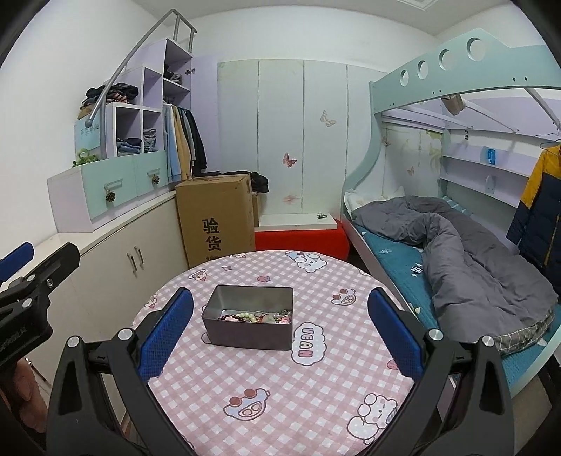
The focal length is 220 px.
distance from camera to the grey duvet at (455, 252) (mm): 753
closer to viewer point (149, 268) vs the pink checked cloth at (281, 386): pink checked cloth at (281, 386)
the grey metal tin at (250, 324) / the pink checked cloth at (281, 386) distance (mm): 106
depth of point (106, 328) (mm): 582
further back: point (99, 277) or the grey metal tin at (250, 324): point (99, 277)
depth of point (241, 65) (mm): 1517
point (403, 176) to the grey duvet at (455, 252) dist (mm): 1329
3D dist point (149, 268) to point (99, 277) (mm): 377
